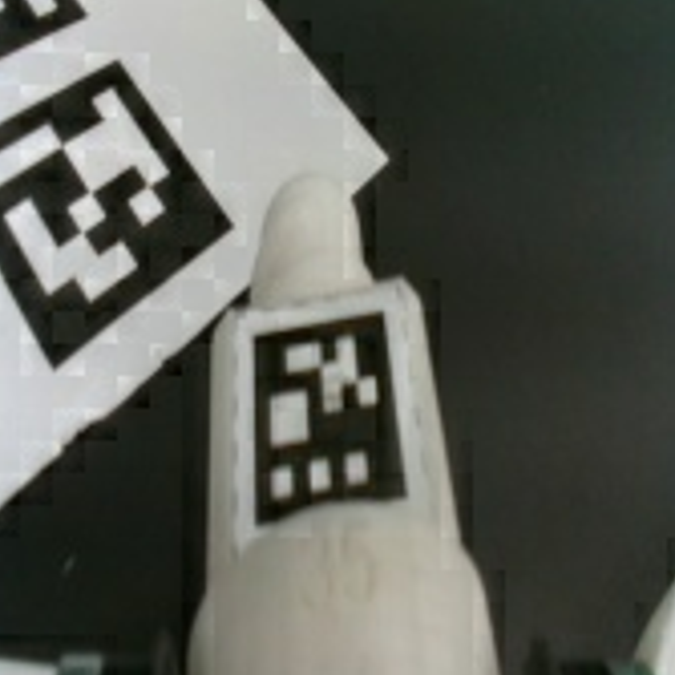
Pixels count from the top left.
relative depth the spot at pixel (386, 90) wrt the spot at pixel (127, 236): 51 millimeters.
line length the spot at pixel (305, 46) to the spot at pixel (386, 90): 26 millimeters.
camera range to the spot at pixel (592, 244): 188 millimeters.
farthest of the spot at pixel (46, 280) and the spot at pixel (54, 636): The spot at pixel (46, 280).
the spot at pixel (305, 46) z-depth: 198 millimeters.
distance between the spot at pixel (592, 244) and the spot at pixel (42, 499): 150 millimeters.
